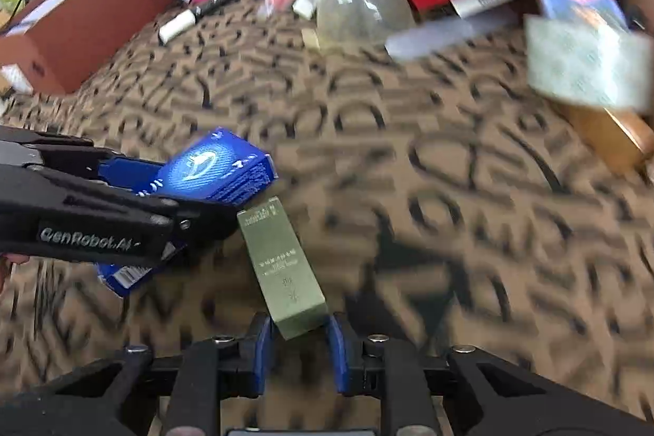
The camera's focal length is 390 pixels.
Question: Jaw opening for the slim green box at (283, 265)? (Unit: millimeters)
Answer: 21 millimeters

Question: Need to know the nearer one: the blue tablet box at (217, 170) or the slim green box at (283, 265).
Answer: the slim green box

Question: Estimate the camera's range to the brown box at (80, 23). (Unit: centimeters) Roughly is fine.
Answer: 37 centimeters

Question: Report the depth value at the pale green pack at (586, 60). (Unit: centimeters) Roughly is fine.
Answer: 16 centimeters

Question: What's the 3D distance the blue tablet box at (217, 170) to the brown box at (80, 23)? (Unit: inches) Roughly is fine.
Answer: 14 inches

